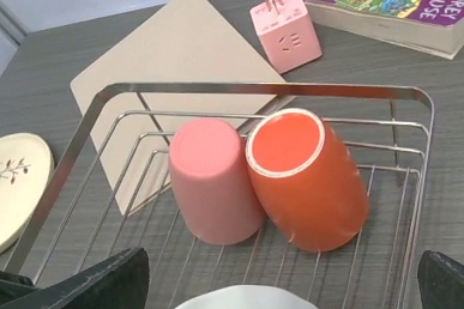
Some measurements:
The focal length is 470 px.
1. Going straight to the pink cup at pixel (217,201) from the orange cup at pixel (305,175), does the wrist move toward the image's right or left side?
Left
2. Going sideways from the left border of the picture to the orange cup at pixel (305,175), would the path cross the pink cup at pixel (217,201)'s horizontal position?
Yes
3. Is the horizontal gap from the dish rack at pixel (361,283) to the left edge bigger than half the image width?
Yes
